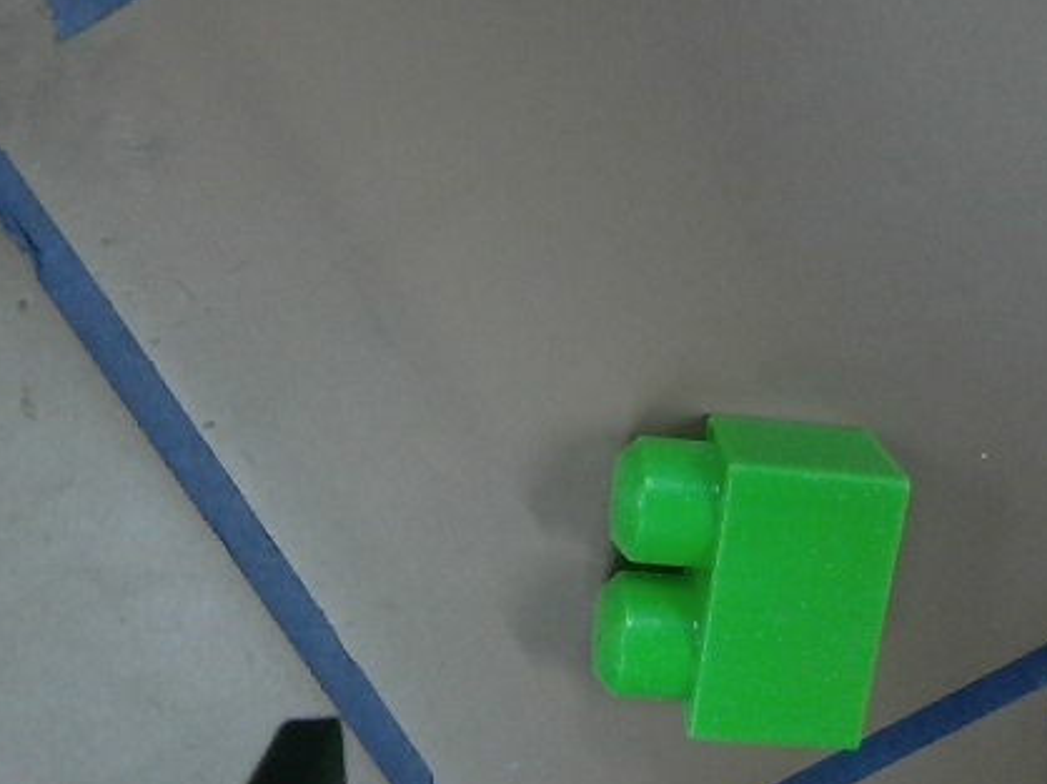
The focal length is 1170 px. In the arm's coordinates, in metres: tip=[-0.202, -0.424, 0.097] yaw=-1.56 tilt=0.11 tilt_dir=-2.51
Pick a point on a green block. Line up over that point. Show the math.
Green block: at (760, 532)
Going straight down, the gripper lands at: (641, 529)
Error right in the image ≈ 0.023 m
Error up in the image ≈ 0.001 m
Image right, in the arm's axes = (cos(yaw), sin(yaw)) = (cos(-1.56), sin(-1.56)) = (0.011, -1.000)
Image up, in the arm's axes = (-sin(yaw), cos(yaw)) = (1.000, 0.011)
Move = error right · image right + error up · image up = 0.023 · (0.011, -1.000) + 0.001 · (1.000, 0.011) = (0.001, -0.023) m
Target = tip + move = (-0.202, -0.424) + (0.001, -0.023) = (-0.201, -0.447) m
Distance to move = √(0.001² + (-0.023)²) = 0.023 m
Already lined up (within 0.02 m)? 0.023 ≥ 0.02, so no
